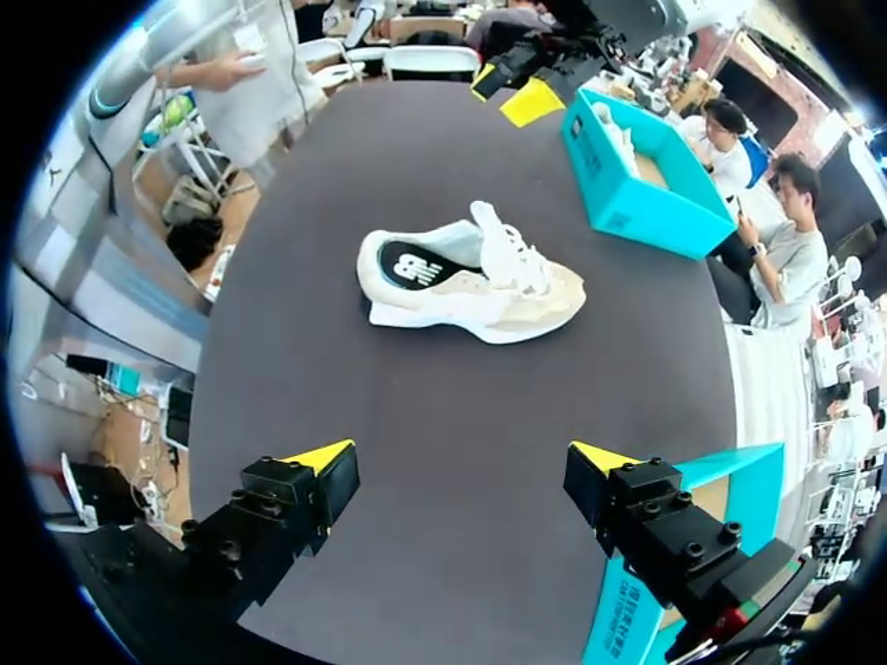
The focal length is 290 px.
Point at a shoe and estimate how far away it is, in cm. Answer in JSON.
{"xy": [469, 276], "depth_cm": 27.9}
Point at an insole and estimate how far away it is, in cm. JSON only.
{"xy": [410, 266], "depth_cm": 31.3}
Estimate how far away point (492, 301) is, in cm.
31.3
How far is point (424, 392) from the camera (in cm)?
35.1
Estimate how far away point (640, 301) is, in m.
0.423
